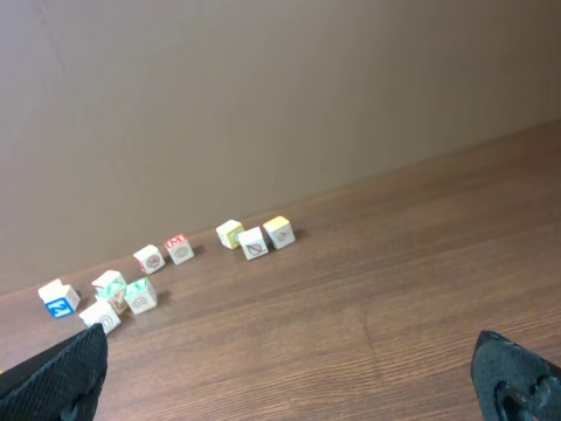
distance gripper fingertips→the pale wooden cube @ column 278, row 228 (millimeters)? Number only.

420

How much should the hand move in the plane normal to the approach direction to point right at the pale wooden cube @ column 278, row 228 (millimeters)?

left by 18 / down by 166

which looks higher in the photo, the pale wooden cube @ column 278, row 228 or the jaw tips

the pale wooden cube @ column 278, row 228

